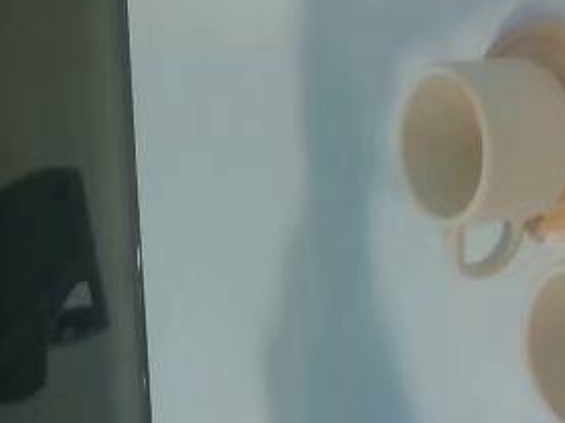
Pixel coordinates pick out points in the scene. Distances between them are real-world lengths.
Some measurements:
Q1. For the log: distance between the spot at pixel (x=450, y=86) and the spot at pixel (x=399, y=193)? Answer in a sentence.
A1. A straight line from the spot at pixel (x=450, y=86) to the spot at pixel (x=399, y=193) would be 11.7 cm long.

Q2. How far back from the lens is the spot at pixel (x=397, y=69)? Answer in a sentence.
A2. The spot at pixel (x=397, y=69) sits 52.3 cm from the camera.

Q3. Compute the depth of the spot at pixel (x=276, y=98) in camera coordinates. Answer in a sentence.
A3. The spot at pixel (x=276, y=98) lies at roughly 63.0 cm from the camera.

